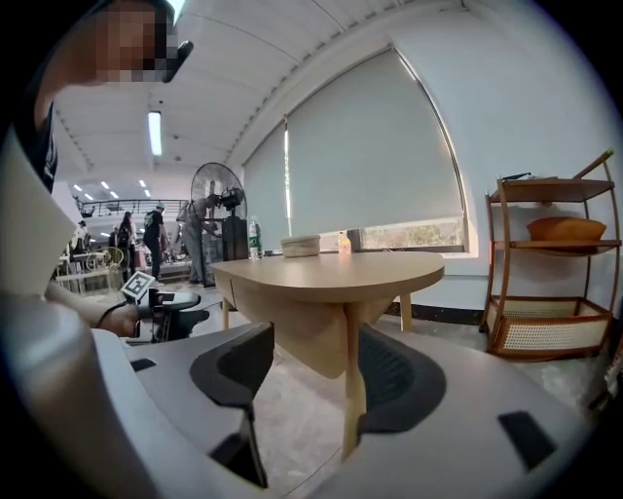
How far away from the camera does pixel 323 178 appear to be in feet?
5.178

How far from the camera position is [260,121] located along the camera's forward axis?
212.9 centimetres

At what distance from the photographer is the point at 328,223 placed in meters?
1.575

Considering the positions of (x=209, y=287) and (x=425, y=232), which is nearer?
(x=425, y=232)

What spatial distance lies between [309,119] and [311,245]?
2.022 metres

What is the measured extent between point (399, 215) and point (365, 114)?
1108 millimetres

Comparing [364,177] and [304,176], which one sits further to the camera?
[304,176]

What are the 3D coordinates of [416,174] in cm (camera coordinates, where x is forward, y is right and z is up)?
(95.0, 78.4, 56.7)

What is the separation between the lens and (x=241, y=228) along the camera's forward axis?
2565 millimetres

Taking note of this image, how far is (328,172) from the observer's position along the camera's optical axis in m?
1.527

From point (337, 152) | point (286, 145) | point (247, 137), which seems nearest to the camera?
point (337, 152)

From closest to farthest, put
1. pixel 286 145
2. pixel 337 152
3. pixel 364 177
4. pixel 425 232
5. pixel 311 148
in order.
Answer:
pixel 425 232
pixel 364 177
pixel 337 152
pixel 311 148
pixel 286 145

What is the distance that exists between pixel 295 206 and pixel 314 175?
484 millimetres

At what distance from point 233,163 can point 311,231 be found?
3.321 m

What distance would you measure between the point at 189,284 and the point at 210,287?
704 mm

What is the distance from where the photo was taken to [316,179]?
65.03 inches

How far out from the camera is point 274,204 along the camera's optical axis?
230.3cm

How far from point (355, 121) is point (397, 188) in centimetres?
88.6

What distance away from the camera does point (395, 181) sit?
1.066m

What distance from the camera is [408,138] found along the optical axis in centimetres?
93.6

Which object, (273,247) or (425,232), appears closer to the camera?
(425,232)

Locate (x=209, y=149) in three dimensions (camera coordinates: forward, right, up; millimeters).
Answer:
(2809, -2623, 2443)

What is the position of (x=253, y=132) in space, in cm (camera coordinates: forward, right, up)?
(236.2, -122.1, 229.3)
